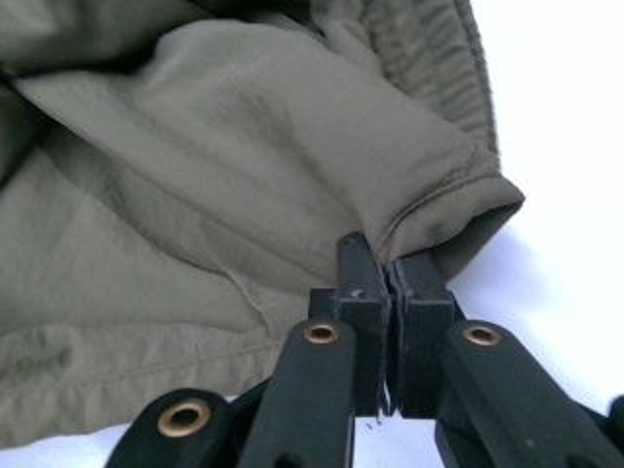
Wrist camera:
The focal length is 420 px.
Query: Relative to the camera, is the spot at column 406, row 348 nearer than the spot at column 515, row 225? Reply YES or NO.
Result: YES
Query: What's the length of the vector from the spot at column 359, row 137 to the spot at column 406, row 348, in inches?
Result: 2.2
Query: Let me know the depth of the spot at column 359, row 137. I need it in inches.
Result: 4.4
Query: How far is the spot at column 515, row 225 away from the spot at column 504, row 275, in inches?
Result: 0.9
